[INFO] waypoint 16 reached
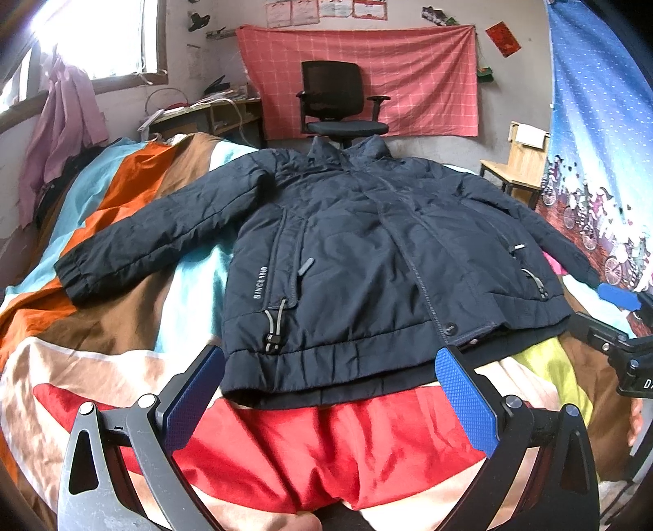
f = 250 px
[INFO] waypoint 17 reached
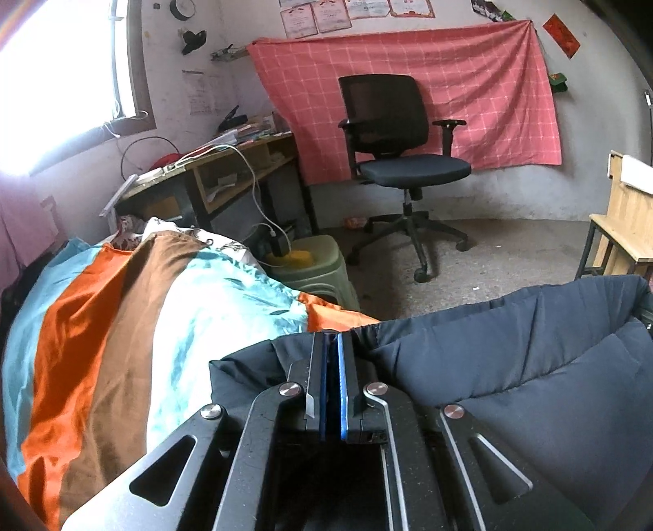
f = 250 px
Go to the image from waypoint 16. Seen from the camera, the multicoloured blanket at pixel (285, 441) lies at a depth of 17 centimetres.
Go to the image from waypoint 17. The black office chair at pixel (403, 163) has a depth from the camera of 102 centimetres.
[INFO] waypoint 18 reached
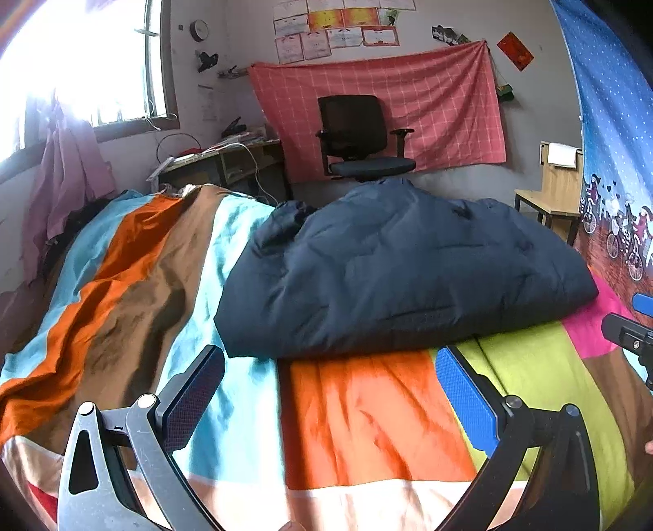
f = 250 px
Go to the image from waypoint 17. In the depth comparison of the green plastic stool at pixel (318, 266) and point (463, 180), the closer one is the green plastic stool at pixel (318, 266).
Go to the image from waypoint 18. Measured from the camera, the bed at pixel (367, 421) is 22 centimetres away.
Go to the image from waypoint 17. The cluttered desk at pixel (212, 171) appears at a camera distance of 63 centimetres.
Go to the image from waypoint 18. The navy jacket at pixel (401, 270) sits 24 centimetres from the camera.
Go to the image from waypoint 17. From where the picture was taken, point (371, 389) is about 8 centimetres away.
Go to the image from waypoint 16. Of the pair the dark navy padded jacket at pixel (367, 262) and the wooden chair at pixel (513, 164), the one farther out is the wooden chair.
